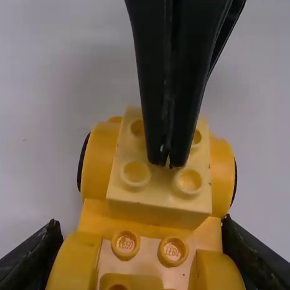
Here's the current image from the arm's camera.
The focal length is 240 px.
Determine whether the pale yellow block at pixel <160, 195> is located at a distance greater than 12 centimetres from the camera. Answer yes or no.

No.

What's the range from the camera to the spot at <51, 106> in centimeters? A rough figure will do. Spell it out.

Fourteen centimetres.

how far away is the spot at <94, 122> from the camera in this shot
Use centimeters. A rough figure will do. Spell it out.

Fourteen centimetres.

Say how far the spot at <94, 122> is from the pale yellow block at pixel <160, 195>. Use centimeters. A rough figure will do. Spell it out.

Seven centimetres.

